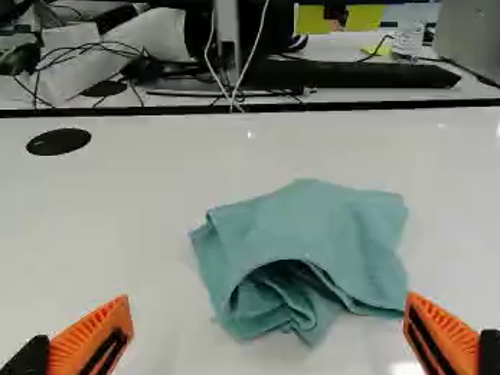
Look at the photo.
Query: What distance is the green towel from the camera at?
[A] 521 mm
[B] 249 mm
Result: B
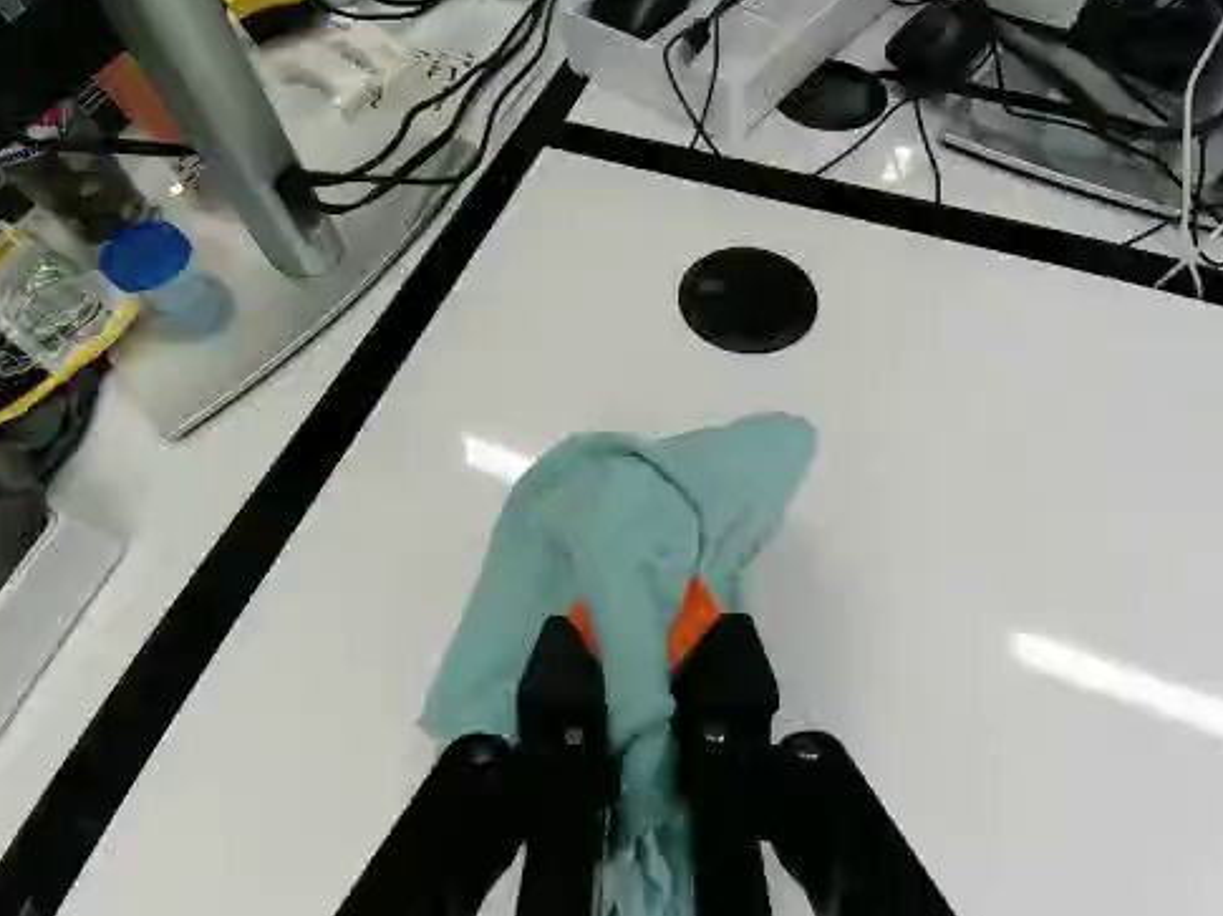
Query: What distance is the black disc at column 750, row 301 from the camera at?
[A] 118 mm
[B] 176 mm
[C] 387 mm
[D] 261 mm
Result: C
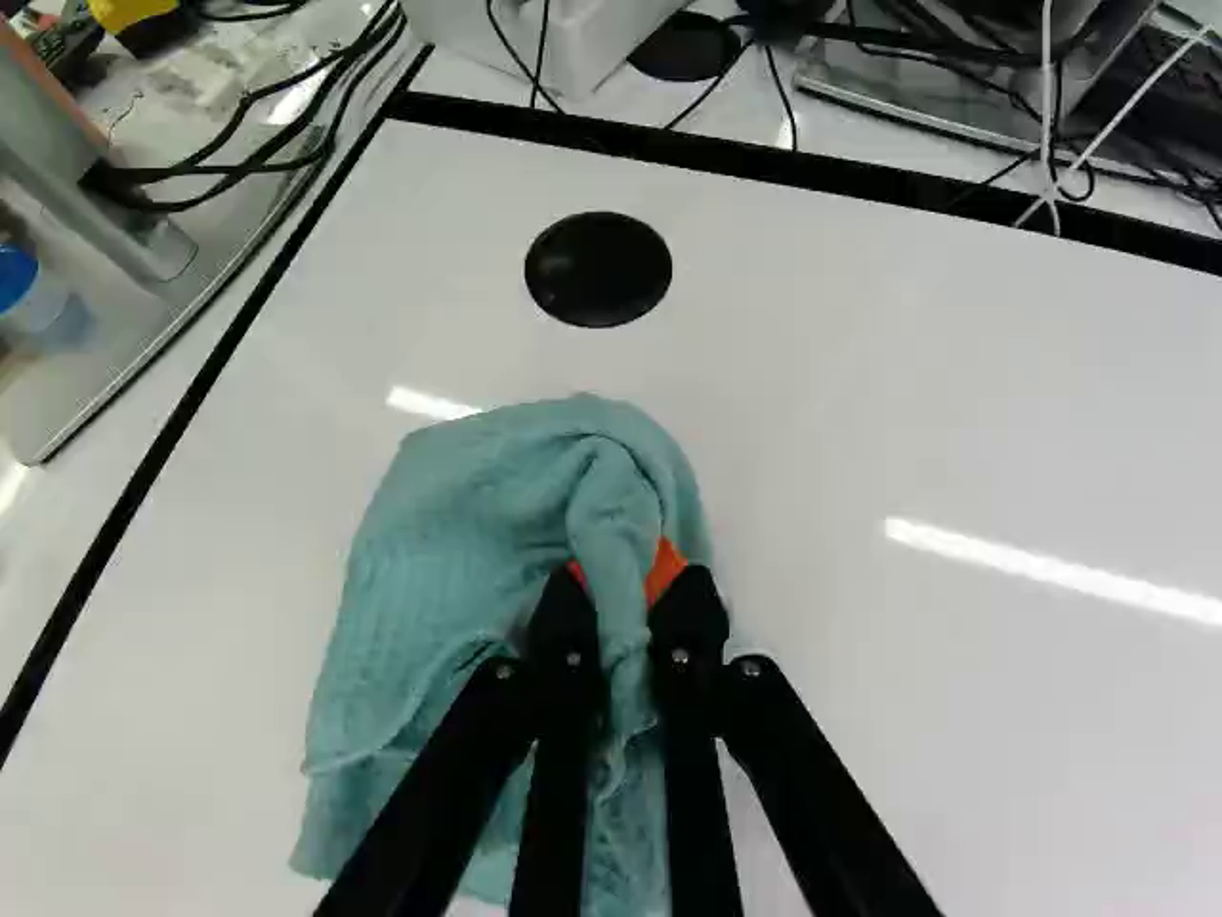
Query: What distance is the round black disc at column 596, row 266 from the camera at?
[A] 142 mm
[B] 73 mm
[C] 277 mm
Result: C
